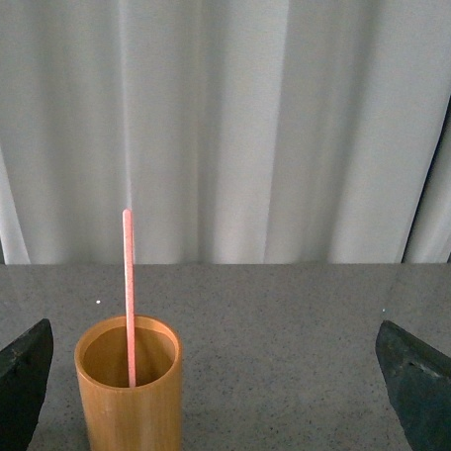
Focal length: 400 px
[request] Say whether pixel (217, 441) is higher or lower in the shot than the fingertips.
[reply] Lower.
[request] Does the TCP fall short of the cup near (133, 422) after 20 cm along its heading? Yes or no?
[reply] No.
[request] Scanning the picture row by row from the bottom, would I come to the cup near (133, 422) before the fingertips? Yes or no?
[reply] Yes.
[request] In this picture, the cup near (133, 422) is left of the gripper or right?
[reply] left
